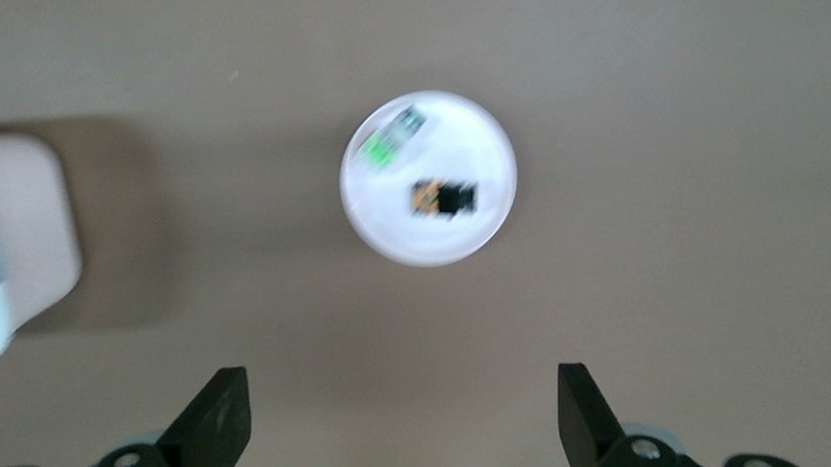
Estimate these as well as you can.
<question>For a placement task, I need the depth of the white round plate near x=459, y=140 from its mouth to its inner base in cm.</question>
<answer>1.4 centimetres</answer>
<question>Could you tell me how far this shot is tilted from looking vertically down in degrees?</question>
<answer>17°</answer>
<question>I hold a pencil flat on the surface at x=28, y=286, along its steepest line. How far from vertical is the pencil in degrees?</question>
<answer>11°</answer>
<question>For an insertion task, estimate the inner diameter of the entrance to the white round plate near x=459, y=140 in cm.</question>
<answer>17.5 centimetres</answer>
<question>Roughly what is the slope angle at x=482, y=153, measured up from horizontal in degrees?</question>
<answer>5°</answer>
